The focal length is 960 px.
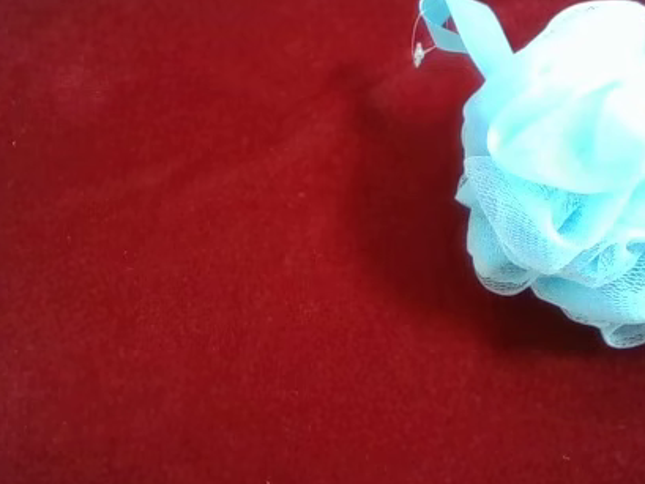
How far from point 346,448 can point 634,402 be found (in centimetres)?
11.5

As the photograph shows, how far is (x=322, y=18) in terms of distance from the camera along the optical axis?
0.497 metres

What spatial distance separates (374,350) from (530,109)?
0.120m

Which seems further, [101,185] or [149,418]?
[101,185]

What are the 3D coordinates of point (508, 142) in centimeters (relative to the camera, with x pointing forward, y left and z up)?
(33.8, -6.5, 3.5)

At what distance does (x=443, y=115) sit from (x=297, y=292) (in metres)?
0.118

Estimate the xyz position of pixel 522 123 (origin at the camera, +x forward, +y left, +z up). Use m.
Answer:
(0.338, -0.070, 0.042)

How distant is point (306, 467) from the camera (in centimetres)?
37.0

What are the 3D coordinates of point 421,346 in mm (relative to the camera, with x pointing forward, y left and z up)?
(397, -41, -43)

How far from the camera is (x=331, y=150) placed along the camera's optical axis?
45.1 cm

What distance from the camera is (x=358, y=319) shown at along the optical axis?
403 millimetres

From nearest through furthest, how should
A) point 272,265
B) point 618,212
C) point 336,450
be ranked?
point 618,212 < point 336,450 < point 272,265

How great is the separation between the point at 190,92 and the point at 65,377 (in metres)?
0.157

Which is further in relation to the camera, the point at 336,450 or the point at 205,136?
the point at 205,136

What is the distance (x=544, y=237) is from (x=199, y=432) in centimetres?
15.3

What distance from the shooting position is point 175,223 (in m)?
0.431

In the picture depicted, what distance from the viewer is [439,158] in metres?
0.447

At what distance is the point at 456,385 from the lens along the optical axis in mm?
387

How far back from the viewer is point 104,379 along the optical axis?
1.283ft

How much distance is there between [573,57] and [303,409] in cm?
16.8

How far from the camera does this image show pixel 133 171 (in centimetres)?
44.7

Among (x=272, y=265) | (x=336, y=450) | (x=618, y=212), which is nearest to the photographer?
(x=618, y=212)
